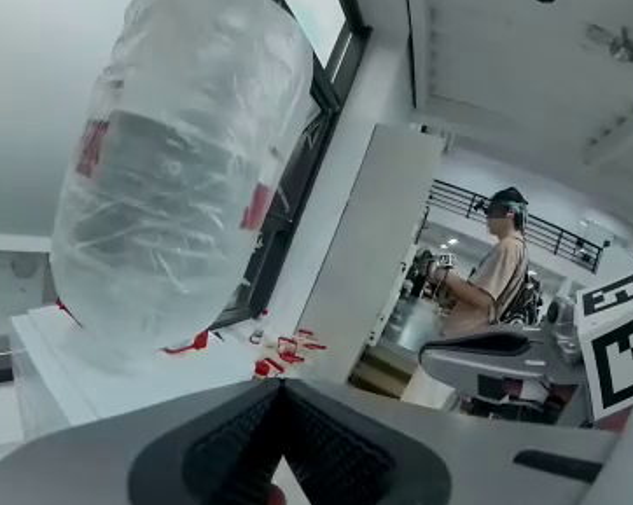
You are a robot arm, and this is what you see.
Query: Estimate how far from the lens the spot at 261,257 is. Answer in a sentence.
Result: The camera sees the spot at 261,257 at a depth of 1713 mm.
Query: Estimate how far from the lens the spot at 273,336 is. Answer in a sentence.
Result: The camera sees the spot at 273,336 at a depth of 1380 mm.
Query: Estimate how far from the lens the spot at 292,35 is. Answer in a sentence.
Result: The camera sees the spot at 292,35 at a depth of 239 mm.
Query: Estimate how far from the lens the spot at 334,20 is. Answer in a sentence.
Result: The camera sees the spot at 334,20 at a depth of 1375 mm.
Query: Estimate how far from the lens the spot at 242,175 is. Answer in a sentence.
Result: The camera sees the spot at 242,175 at a depth of 247 mm.
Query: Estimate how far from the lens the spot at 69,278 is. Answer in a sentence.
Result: The camera sees the spot at 69,278 at a depth of 197 mm.
